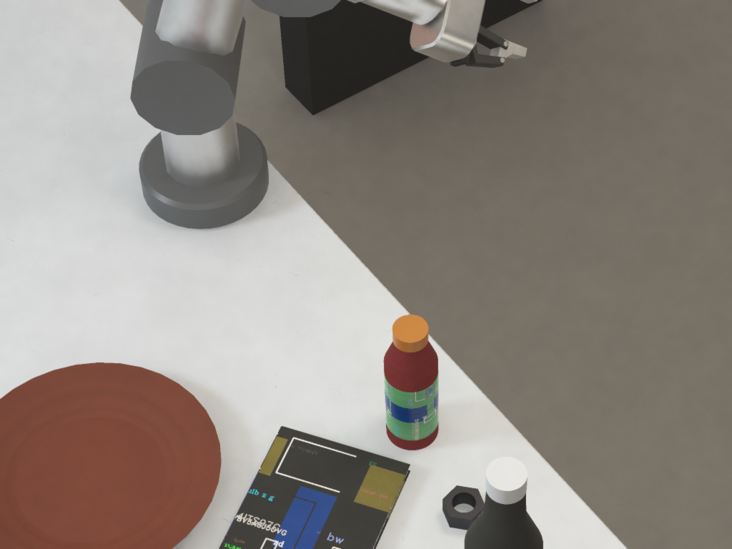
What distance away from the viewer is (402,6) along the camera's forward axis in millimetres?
1653

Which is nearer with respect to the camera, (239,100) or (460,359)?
(460,359)

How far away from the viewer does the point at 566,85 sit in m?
2.99

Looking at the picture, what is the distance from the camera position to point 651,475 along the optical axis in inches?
99.12

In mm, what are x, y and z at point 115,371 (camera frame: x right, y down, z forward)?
(-225, 87, 1741)

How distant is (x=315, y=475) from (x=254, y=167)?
1.154 ft

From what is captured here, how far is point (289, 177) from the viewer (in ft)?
9.46

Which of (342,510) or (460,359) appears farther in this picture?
(460,359)

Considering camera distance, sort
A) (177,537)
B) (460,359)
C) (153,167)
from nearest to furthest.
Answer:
(177,537)
(153,167)
(460,359)

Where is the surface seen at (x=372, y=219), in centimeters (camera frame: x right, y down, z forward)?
(1.0, -8.1, 282.5)

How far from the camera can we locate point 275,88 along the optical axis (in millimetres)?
3009

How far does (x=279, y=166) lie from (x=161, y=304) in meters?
1.10

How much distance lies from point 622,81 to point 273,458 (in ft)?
4.83

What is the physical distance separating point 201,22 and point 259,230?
250 millimetres

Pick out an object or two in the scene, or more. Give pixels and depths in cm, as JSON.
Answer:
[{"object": "nut", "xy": [462, 498], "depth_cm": 165.3}, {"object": "plate", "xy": [104, 460], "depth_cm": 169.5}]

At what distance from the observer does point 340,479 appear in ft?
5.47

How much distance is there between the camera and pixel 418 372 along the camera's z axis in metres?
1.62

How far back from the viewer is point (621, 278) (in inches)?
107.77
